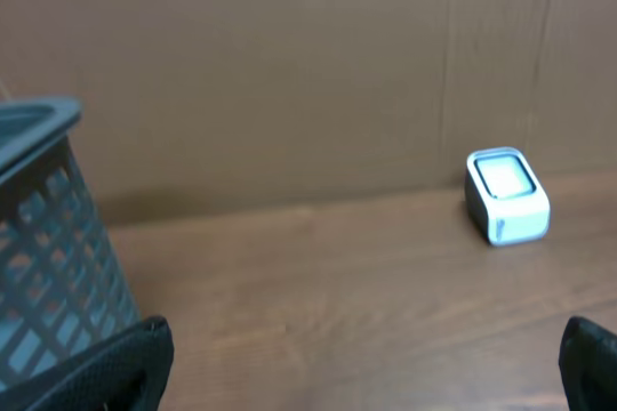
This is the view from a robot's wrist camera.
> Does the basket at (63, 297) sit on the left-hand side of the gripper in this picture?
Yes
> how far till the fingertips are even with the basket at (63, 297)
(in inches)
Approx. 6.1 in.
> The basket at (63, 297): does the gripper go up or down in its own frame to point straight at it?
Down.
